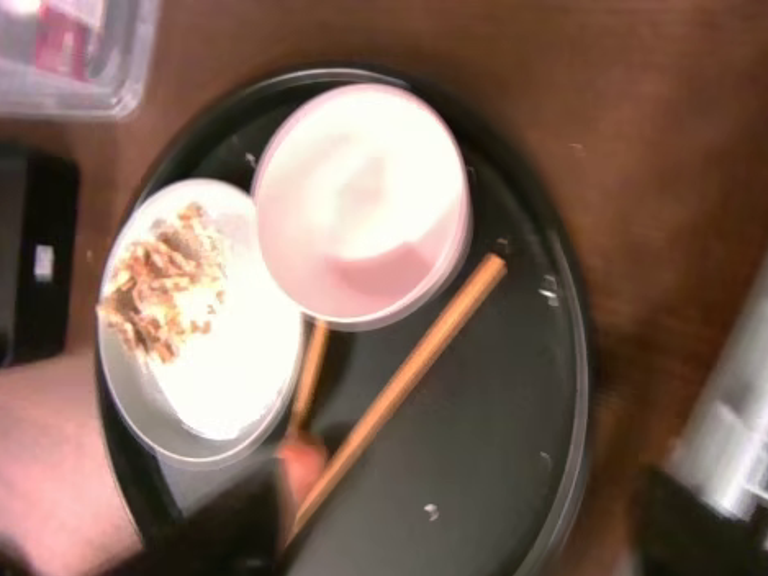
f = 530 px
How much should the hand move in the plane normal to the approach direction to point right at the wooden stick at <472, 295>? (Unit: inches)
In the gripper frame, pointing the fingers straight at the wooden stick at <472, 295> calls for a shift of 0.4 inches to the right and 2.0 inches down.
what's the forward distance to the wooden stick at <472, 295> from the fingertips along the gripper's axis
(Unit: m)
The along-axis distance from the fingertips to the wooden stick at <472, 295> works out to 0.191 meters.
